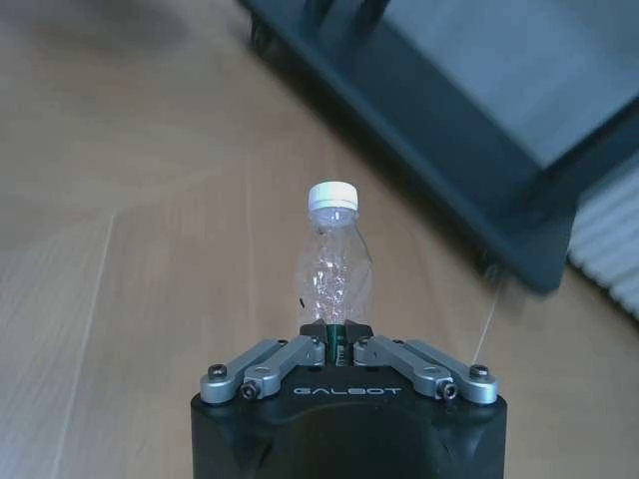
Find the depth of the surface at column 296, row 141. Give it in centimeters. 56.2 centimeters
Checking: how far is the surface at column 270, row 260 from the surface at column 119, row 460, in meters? 0.219 meters
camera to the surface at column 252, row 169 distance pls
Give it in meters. 0.483 meters
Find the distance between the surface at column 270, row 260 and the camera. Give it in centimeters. 41.8 centimeters
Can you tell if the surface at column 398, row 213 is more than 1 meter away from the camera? no
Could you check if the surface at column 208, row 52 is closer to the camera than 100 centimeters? yes
